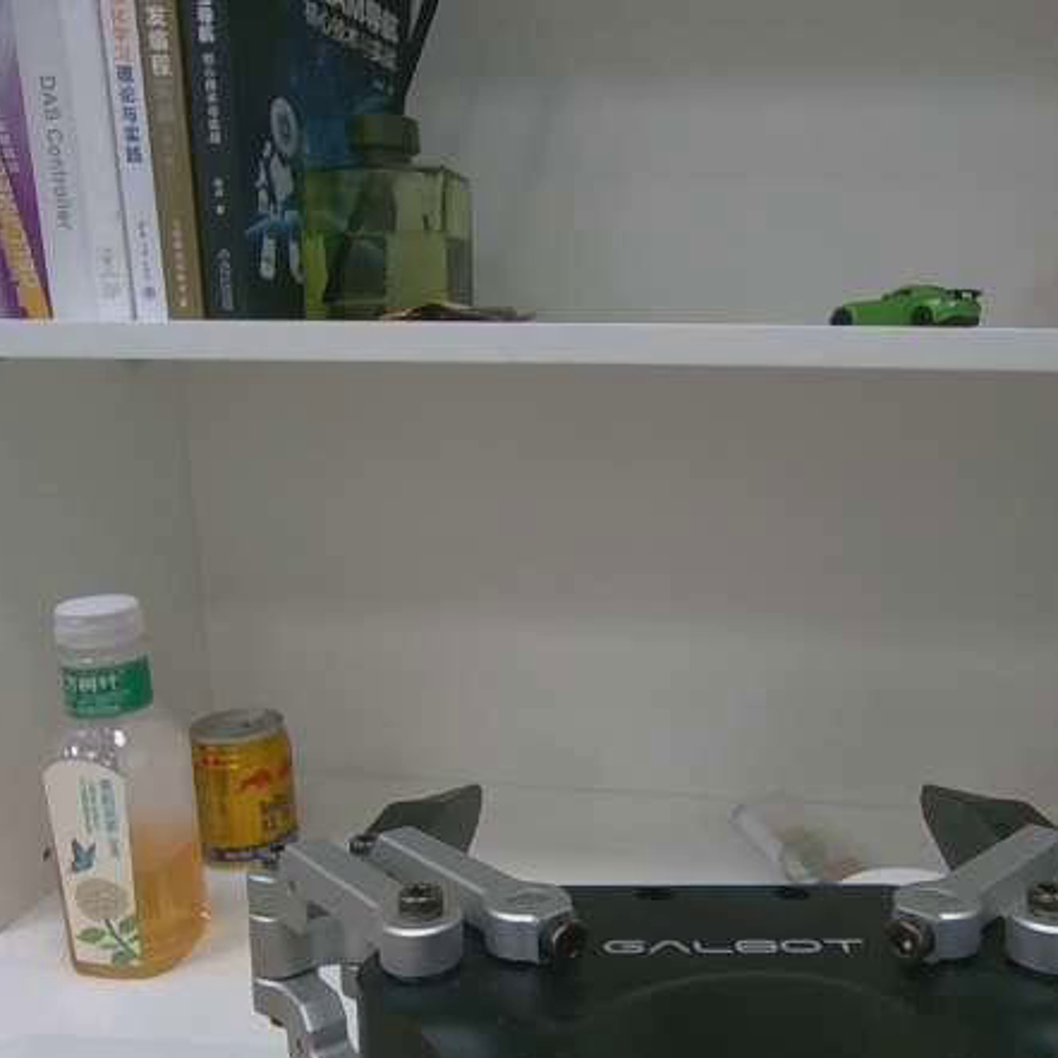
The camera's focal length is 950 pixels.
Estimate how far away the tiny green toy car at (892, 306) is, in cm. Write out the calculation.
Physical size ≈ 7.6 cm
Edges: (838, 306), (982, 306)
Size in the image = 982 - 838 = 144 px
Distance = focal length · physical size / size in the image = 950 · 7.6 / 144 = 50.1 cm
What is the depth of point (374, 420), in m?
0.69
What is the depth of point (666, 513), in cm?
68.7
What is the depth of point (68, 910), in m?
0.50
